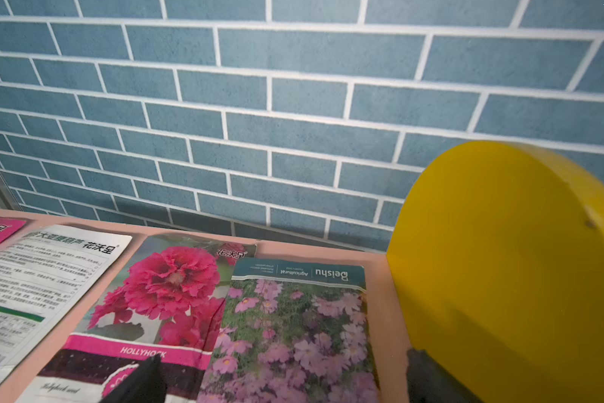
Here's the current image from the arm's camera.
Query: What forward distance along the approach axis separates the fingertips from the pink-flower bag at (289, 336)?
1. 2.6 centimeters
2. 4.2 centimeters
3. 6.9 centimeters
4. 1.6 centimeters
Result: 3.
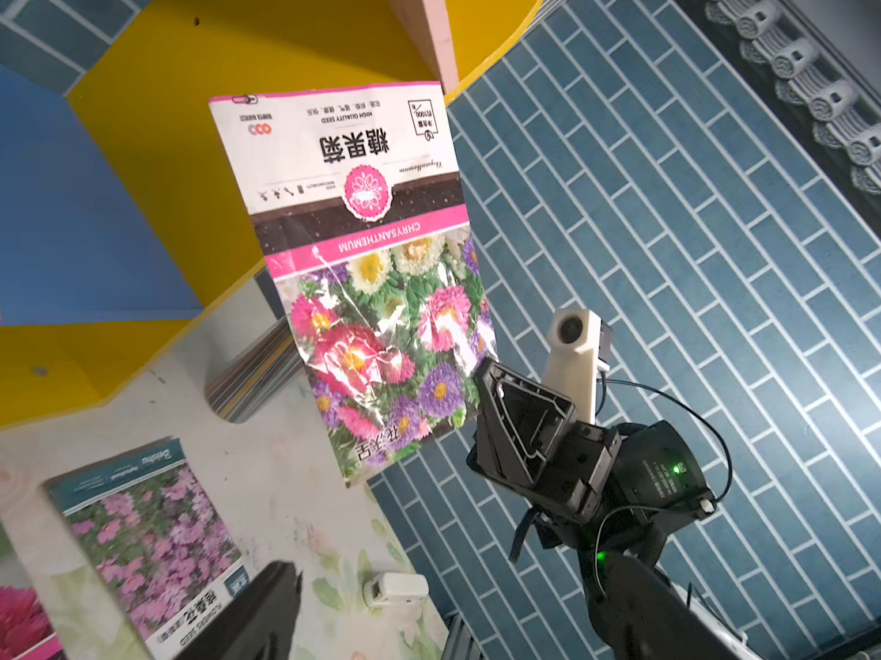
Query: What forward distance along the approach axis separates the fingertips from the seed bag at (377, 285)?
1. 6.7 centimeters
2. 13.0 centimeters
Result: 2.
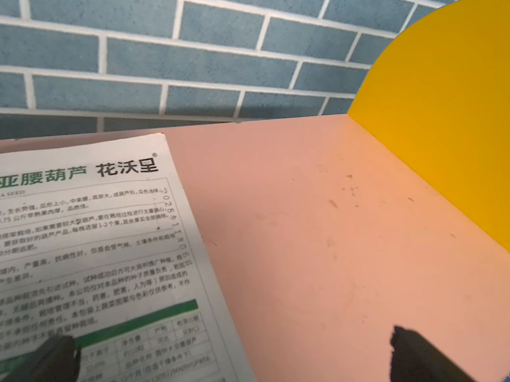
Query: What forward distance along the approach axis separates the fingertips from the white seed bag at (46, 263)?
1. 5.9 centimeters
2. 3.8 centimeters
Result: 2.
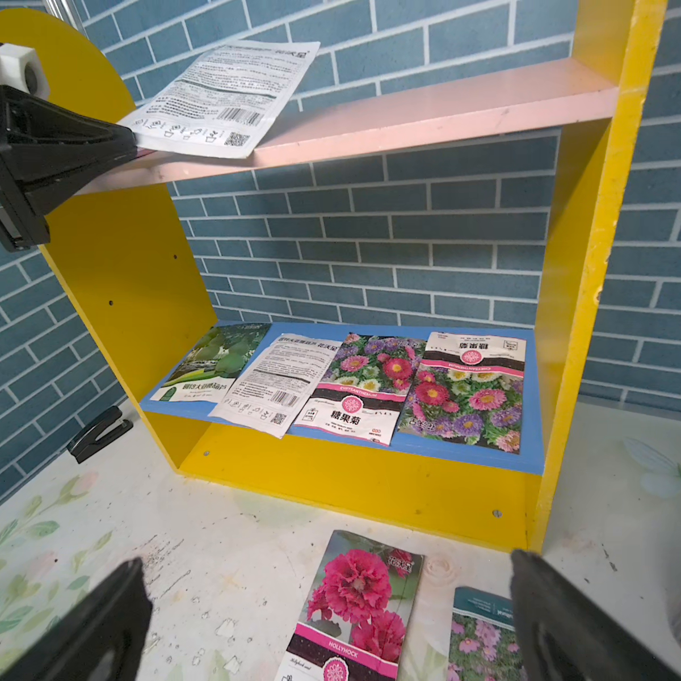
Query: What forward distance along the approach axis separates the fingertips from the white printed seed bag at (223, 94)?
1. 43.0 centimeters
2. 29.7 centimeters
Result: 2.
